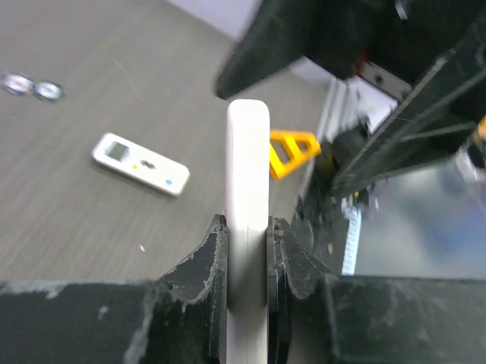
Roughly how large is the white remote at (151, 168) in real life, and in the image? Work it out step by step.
Physical span ~ 13.6 cm
Endpoints: (96, 144), (185, 183)
Span in pixels = sqrt((185 - 96)**2 + (183 - 144)**2) = 97 px
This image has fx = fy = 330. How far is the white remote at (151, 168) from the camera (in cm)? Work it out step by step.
Distance = focal length * physical span / span in pixels = 330 * 13.6 / 97 = 46.3 cm
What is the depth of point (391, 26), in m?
0.186
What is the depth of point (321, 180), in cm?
59.3
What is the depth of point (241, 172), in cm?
12.2
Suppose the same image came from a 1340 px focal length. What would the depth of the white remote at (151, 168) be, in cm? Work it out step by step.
Distance = focal length * physical span / span in pixels = 1340 * 13.6 / 97 = 187.9 cm
